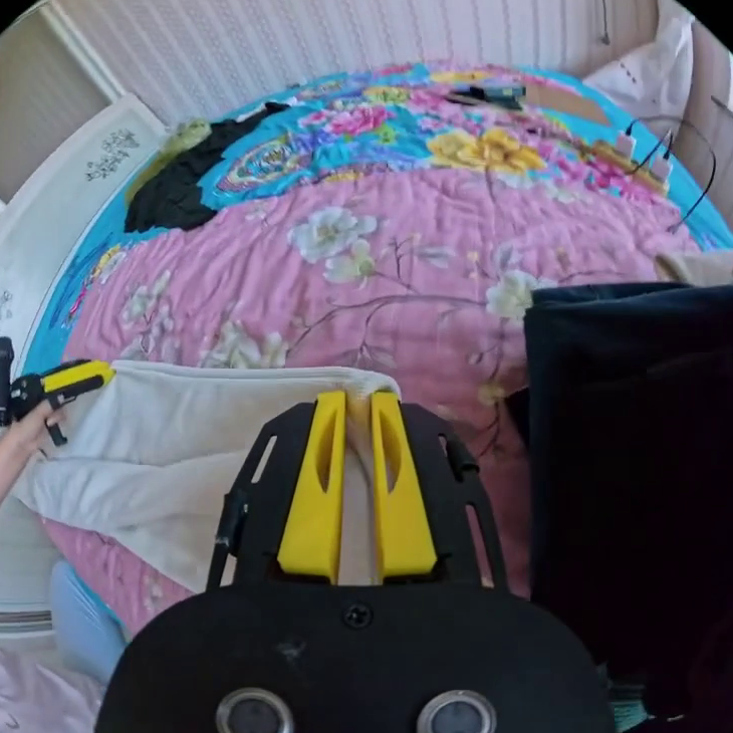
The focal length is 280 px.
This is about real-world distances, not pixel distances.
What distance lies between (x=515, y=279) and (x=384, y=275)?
0.158 metres

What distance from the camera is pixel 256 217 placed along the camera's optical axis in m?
0.469

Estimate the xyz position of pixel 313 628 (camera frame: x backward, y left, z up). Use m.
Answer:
(-0.038, 0.009, -0.048)

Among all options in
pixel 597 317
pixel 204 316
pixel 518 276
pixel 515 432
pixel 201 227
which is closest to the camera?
pixel 597 317

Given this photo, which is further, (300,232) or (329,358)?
(300,232)

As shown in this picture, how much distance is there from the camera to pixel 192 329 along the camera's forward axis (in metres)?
0.393

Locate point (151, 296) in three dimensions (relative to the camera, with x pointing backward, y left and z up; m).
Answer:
(-0.461, 0.424, 0.149)

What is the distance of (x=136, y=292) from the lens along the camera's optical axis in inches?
19.19

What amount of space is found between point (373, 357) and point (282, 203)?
37.8 cm

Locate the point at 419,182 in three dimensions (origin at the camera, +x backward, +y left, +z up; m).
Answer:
(-0.418, -0.089, 0.307)

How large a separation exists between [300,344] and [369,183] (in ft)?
1.060

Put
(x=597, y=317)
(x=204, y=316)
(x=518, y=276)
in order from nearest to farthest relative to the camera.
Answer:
(x=597, y=317) < (x=518, y=276) < (x=204, y=316)

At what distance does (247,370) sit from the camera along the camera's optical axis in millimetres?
311

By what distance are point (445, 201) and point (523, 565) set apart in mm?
466

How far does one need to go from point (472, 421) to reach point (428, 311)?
0.417 feet

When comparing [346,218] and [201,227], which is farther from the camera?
[201,227]

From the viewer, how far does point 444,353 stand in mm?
287

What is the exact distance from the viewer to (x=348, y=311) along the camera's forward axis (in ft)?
1.082

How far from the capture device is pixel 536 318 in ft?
0.542

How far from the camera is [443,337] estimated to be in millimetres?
293

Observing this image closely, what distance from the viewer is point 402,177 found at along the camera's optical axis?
1.420 feet

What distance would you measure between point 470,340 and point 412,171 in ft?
1.157

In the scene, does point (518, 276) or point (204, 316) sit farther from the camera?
point (204, 316)
